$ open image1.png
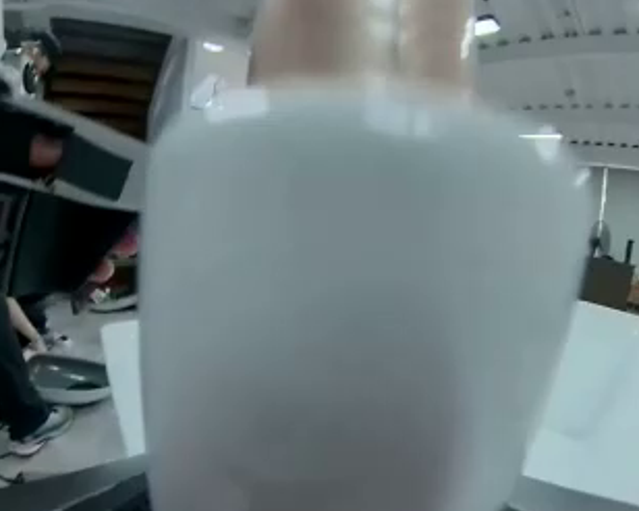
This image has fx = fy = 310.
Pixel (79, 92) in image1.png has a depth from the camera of 3.04 metres.
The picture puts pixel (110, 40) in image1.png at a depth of 2.73 metres.
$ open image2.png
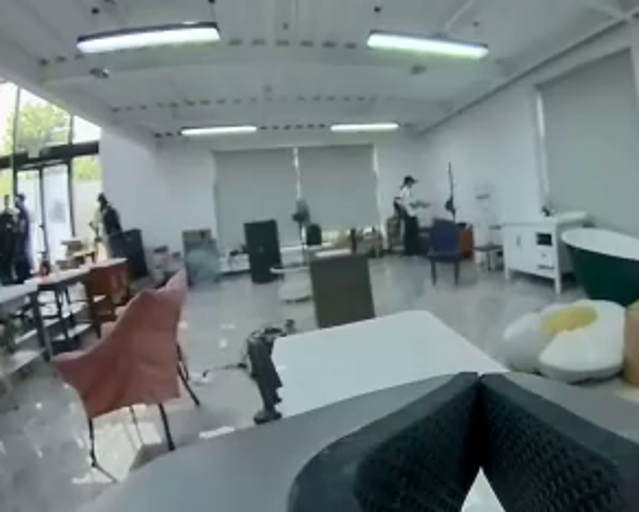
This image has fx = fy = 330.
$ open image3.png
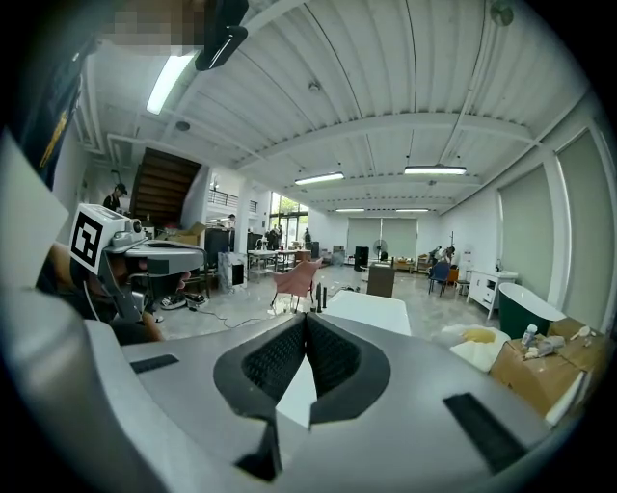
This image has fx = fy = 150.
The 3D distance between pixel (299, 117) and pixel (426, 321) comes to 3.75 metres.
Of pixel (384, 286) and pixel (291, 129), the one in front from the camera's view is pixel (291, 129).
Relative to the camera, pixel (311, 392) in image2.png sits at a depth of 1.17 metres.
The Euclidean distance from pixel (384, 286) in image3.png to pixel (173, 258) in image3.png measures 2.90 metres.
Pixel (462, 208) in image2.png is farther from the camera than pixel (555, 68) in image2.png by 2.36 metres.
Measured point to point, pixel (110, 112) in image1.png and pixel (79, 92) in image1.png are 0.48 metres apart.
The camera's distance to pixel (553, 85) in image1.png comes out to 3.44 metres.
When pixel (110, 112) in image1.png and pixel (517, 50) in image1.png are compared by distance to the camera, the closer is pixel (517, 50) in image1.png.
